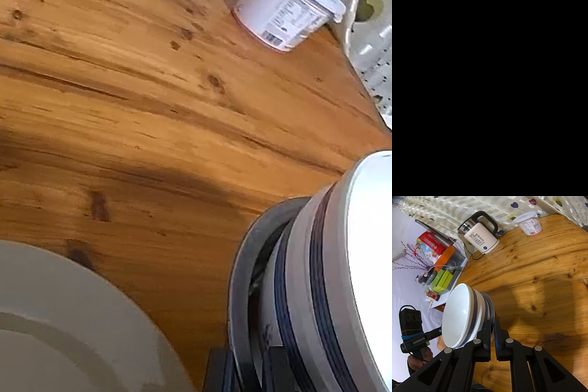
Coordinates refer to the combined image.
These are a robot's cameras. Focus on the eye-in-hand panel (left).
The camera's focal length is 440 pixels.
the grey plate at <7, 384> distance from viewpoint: 5.4 inches
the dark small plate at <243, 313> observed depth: 5.3 inches
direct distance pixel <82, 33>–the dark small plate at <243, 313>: 10.3 inches
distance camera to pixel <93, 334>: 6.2 inches
